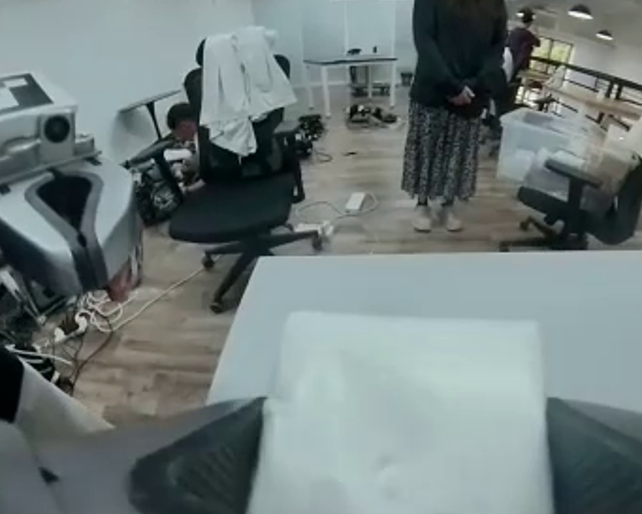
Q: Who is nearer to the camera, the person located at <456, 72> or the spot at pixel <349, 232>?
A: The person located at <456, 72> is nearer the lens.
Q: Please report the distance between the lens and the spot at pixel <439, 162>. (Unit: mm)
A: Roughly 1379mm.
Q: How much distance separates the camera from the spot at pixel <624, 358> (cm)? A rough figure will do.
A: I'd say 20cm.
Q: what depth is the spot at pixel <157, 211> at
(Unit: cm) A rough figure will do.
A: Depth: 216cm.
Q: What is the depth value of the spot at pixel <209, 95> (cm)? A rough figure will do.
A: 129cm, roughly.
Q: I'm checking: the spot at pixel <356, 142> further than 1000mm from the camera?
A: yep
